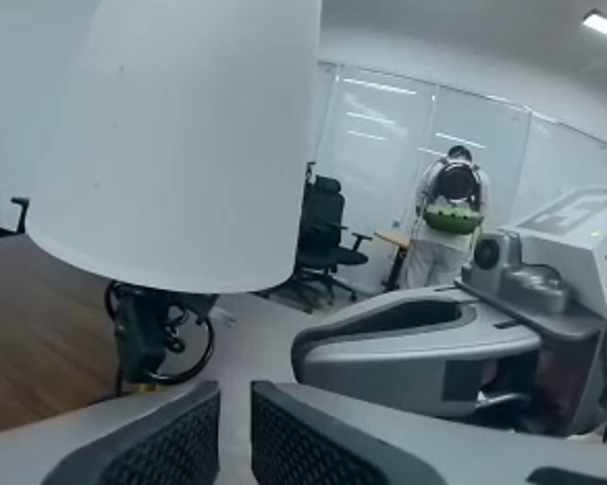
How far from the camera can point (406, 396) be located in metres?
0.133

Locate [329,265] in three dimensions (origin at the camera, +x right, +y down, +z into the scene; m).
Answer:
(0.211, 0.185, 2.562)

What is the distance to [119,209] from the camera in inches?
4.06

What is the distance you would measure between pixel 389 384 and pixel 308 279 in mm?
2807

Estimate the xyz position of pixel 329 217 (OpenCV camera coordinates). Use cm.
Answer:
(26.0, -24.5, 314.1)

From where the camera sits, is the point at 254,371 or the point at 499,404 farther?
the point at 254,371

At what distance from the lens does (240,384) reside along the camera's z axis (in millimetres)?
379

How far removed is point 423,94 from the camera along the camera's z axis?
10.169ft

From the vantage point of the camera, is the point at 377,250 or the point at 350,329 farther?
the point at 377,250

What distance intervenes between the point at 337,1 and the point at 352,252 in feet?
9.063

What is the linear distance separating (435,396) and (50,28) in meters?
2.261

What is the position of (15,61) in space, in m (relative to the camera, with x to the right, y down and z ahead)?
(-1.491, -0.989, 1.086)

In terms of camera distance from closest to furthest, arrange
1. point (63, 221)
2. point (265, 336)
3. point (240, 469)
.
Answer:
point (63, 221) < point (240, 469) < point (265, 336)

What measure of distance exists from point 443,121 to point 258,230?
3.537 metres

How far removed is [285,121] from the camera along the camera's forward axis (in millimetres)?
137

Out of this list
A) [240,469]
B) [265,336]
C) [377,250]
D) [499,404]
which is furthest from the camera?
[377,250]

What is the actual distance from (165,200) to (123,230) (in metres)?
0.019

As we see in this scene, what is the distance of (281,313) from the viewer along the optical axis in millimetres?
616

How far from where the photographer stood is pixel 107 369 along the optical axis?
310 mm

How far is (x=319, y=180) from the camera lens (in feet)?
10.424

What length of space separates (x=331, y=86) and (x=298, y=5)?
3483 mm

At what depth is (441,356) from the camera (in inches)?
5.17

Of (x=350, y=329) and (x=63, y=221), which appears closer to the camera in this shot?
(x=63, y=221)
